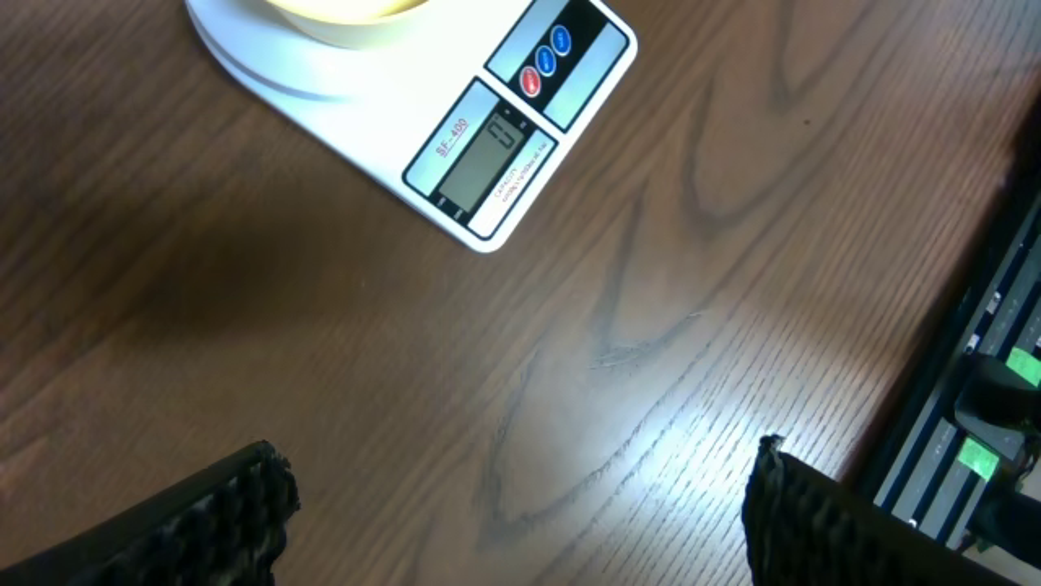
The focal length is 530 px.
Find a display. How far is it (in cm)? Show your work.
Position in the image: (493, 147)
Edges: (453, 202), (509, 124)
Apparent size = √((509 - 453)² + (202 - 124)²) = 96 px
Physical size ≈ 5.1 cm
Depth = focal length × physical size / apparent size = 530 × 5.1 / 96 = 28.2 cm
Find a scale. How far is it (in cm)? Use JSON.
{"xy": [457, 108], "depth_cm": 27.1}
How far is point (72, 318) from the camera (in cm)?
26.1
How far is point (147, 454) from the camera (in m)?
0.26
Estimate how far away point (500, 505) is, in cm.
28.6
